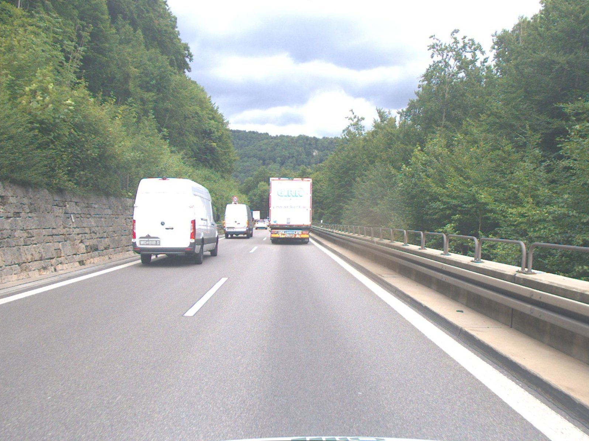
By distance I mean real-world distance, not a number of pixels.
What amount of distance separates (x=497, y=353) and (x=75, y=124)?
52.9 feet

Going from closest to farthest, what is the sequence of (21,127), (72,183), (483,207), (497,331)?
(497,331) → (21,127) → (72,183) → (483,207)

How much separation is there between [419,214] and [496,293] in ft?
85.6

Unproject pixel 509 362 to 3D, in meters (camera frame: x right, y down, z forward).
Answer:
(2.26, 1.43, 6.22)

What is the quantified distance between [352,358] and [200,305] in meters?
4.57

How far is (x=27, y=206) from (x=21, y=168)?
0.93 m

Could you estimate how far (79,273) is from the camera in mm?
16624

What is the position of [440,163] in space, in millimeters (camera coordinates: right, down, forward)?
(7717, -2898, 31320)

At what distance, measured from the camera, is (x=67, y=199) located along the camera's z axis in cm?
1836

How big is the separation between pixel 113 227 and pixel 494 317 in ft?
55.5

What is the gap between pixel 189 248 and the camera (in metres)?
17.3

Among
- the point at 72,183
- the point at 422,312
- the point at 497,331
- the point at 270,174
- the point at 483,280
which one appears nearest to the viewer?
the point at 497,331

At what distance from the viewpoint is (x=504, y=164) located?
25.5 meters

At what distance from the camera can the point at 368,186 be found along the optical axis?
6173 cm

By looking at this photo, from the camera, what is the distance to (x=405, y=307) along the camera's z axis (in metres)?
10.5

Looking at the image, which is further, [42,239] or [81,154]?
[81,154]

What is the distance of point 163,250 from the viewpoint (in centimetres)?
1712

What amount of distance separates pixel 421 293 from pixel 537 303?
4.46m

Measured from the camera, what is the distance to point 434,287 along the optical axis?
1223 cm

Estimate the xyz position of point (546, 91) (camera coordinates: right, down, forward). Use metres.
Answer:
(13.73, -6.69, 32.03)

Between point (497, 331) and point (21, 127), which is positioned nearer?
point (497, 331)

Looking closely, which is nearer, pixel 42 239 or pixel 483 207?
pixel 42 239

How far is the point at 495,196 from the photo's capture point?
2512cm
